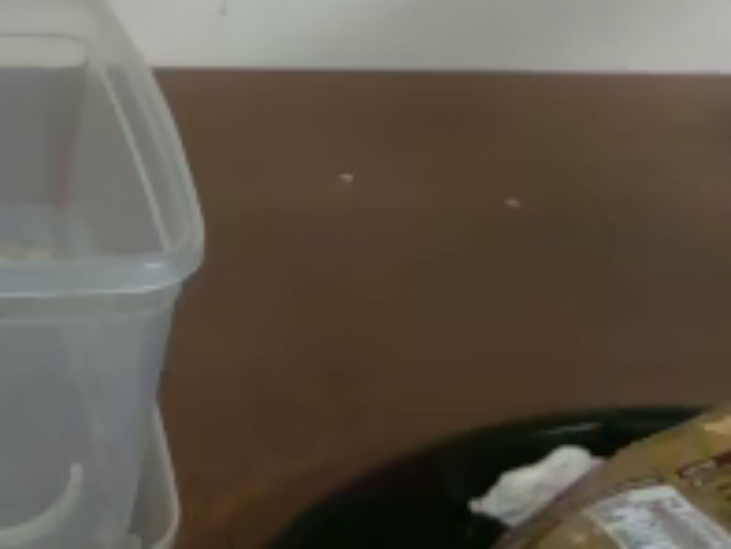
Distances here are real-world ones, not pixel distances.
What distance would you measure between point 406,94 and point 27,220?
25.7cm

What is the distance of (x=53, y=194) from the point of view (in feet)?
1.467

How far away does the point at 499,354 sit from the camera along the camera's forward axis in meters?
0.454

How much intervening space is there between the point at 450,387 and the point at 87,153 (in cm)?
14.7

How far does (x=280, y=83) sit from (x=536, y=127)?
5.03 inches

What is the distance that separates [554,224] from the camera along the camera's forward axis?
0.547 meters

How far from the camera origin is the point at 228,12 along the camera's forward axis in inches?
24.57

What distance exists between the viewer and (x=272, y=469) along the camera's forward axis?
1.238 ft

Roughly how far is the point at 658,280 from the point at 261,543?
234mm

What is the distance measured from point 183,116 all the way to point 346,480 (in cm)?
25.0

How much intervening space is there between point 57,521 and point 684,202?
0.364 meters

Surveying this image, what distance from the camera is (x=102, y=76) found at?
1.191 feet

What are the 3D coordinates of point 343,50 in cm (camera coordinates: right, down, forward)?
(-1.4, -12.0, 65.6)

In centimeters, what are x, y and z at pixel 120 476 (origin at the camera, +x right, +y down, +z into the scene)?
(-6.4, 5.3, 31.5)

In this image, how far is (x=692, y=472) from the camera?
1.114ft

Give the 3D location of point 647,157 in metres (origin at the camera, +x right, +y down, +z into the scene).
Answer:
(0.129, -0.057, 0.625)

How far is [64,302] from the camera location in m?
0.264

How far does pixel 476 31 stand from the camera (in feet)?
2.214
